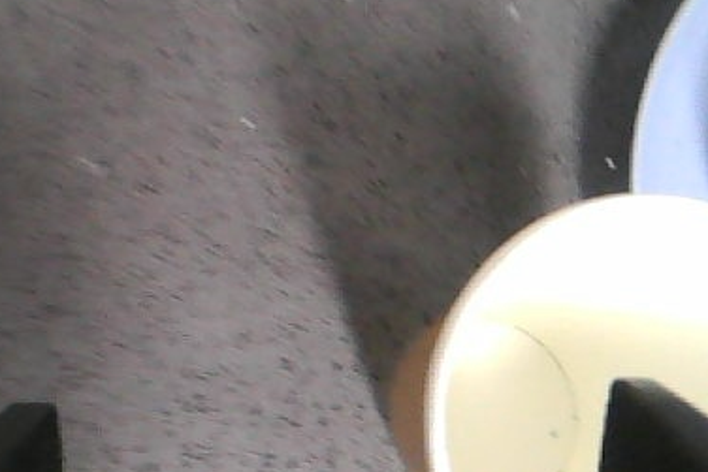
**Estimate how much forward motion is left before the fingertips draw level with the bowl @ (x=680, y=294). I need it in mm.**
88mm.

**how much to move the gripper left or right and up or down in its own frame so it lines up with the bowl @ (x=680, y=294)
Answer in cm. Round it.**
8cm right; 2cm down.

